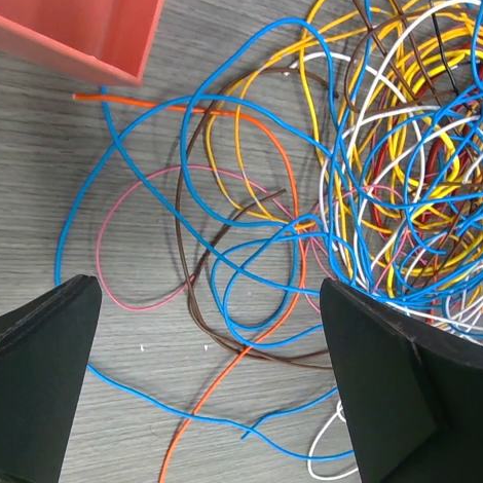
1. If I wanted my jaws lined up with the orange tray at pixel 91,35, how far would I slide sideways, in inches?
left 1.6in
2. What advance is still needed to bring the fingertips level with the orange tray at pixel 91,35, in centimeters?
about 6.7cm
